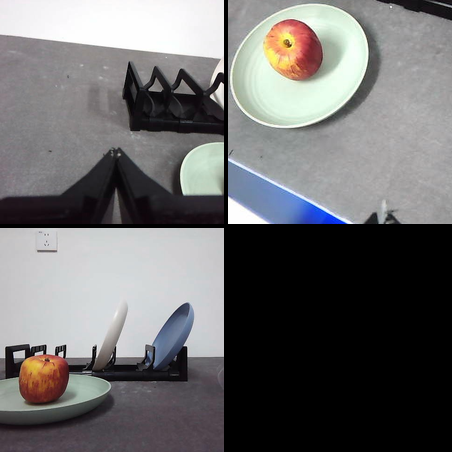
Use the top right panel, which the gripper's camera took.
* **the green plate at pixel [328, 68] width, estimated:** 19.9 cm
